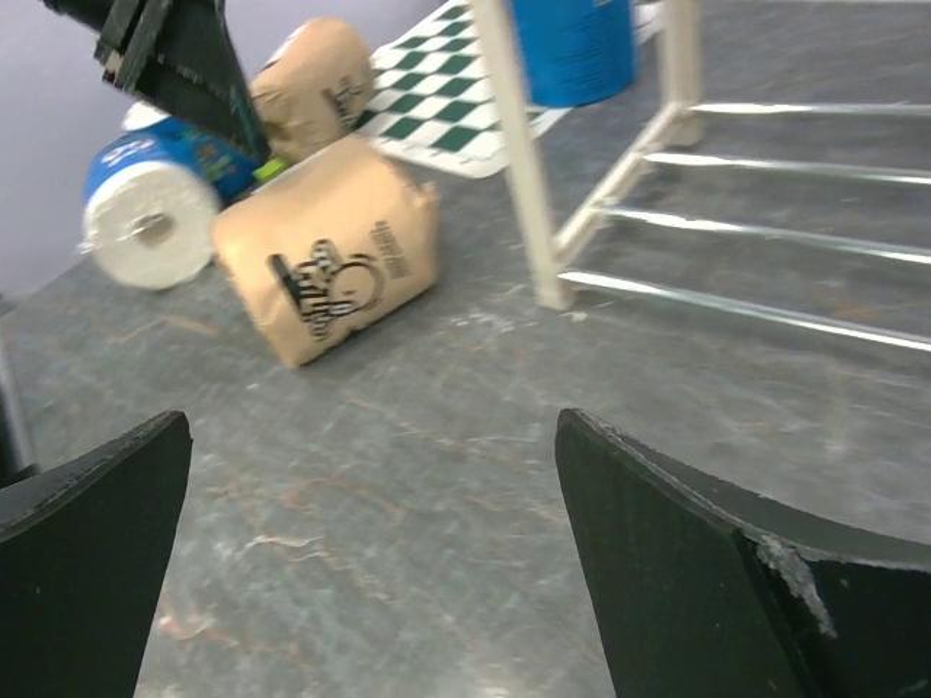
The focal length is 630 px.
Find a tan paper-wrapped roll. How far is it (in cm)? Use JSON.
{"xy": [328, 240], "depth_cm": 37.2}
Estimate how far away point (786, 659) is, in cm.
6.7
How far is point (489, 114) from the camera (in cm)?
56.9
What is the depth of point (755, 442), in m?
0.28
